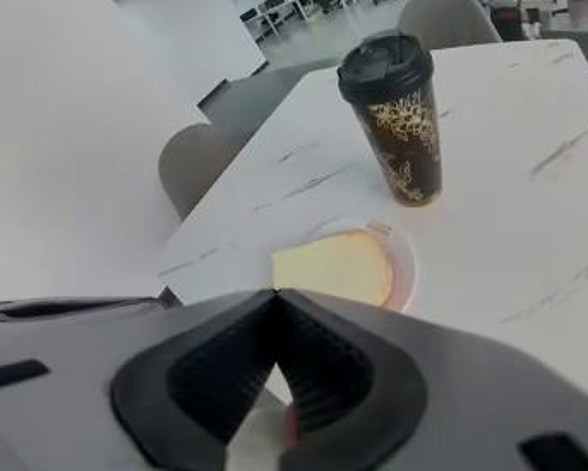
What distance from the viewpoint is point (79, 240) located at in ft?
3.55

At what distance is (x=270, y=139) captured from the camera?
581 millimetres

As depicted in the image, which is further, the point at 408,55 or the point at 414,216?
the point at 414,216

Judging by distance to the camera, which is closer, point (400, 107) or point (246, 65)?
point (400, 107)

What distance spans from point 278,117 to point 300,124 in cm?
10.5

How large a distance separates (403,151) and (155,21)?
437.2 cm

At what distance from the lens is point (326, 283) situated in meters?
0.32

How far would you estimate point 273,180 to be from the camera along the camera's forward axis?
48.9cm

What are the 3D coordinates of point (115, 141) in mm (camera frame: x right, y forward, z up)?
(-904, 1066, 437)

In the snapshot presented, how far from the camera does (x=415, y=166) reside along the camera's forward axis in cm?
25.5

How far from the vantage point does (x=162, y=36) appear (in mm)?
2753

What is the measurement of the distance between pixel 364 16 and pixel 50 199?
15.301 ft

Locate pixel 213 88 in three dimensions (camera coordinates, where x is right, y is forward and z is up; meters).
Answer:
(-1.279, 3.504, 2.299)

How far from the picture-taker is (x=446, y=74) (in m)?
0.41

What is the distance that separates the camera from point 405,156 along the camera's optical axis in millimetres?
243

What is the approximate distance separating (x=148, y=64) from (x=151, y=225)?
2.942 feet

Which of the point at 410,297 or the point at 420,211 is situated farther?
the point at 420,211

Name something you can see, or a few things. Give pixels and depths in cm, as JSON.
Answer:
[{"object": "bread", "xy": [333, 268], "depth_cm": 32.8}, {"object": "cup", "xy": [395, 120], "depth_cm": 20.7}, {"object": "plate", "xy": [398, 257], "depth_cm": 29.8}]
